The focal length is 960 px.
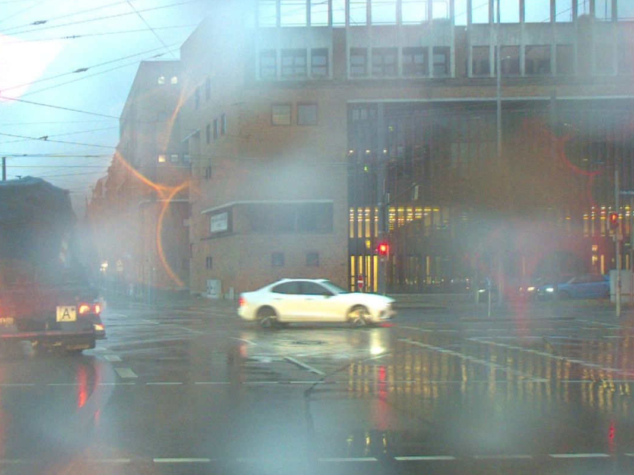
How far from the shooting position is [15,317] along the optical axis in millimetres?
17560

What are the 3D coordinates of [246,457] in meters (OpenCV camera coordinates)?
(-0.60, 1.78, 8.07)

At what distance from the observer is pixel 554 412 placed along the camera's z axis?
4185 cm

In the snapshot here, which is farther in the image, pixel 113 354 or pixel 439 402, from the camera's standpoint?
pixel 439 402

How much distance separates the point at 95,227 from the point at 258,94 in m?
48.9

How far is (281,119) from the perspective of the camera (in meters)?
74.5

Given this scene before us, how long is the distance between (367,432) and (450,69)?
200 ft

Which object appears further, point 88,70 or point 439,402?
point 439,402

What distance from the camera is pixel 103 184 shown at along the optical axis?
18847mm

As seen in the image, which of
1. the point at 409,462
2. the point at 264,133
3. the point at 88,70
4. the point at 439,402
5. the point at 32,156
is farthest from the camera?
the point at 264,133

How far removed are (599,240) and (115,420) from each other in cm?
5164

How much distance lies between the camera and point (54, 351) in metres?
18.2

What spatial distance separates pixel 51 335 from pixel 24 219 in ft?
7.48

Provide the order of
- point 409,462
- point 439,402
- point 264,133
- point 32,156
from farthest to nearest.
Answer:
point 264,133 → point 439,402 → point 32,156 → point 409,462

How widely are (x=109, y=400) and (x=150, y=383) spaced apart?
0.83 metres

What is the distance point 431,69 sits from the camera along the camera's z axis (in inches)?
2660

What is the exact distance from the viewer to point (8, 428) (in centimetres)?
1832

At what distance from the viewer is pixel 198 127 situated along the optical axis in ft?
259

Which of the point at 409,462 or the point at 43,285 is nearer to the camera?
the point at 409,462

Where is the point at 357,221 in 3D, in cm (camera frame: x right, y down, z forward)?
(279, -103, 6702)

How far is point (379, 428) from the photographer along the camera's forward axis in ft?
32.0

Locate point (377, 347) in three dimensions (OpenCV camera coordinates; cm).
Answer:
(176, 310, 2841)

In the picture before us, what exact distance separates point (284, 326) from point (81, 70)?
10863 millimetres
